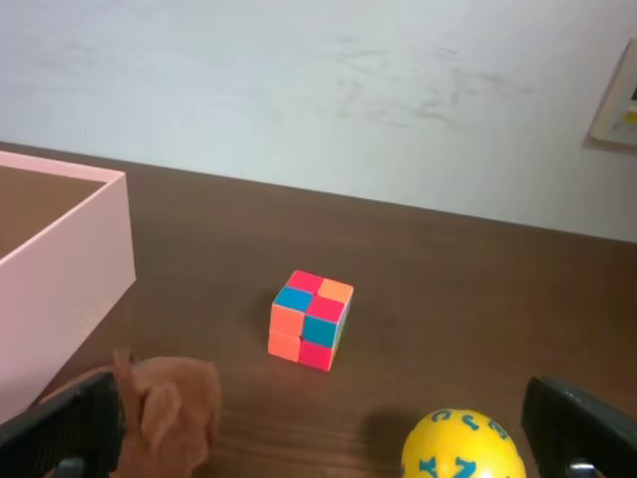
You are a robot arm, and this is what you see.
If the two objects were slid sideways until they lined up along the camera's line of sight, which would block the other from view, the ball at (x=459, y=445) or the cube at (x=312, y=300)?

The ball

Seen from the camera, in which direction would pushing the cube at (x=312, y=300) sideways never bring it nearer to the ball at (x=459, y=445): left or right?

Left

With zero at the image's left edge, would a horizontal ruler reading at the cube at (x=312, y=300) exceed one at the brown toy at (x=167, y=385)?

Yes

Suppose the brown toy at (x=167, y=385) got nudged directly toward the ball at (x=459, y=445). Would it move to the right or left in the image?

Right

Would a stick that only spans the distance from the camera to the cube at (x=312, y=300) be long enough to touch the ball at (x=459, y=445) from the camera?

Yes

Scanning this photo from bottom to top, which do you reach first, the brown toy at (x=167, y=385) or the cube at (x=312, y=300)?

The brown toy

